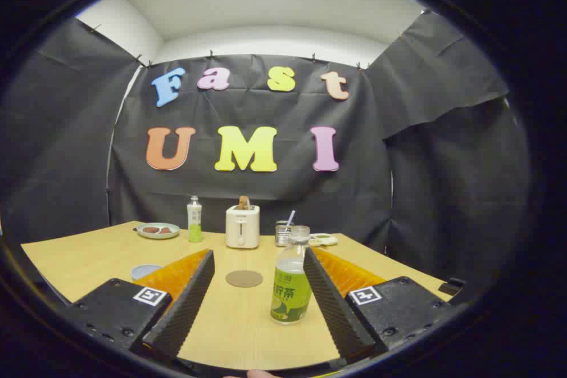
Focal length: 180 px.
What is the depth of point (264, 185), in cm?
97.0
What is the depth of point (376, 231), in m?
0.824
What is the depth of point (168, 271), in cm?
9.4
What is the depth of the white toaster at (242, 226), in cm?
67.2
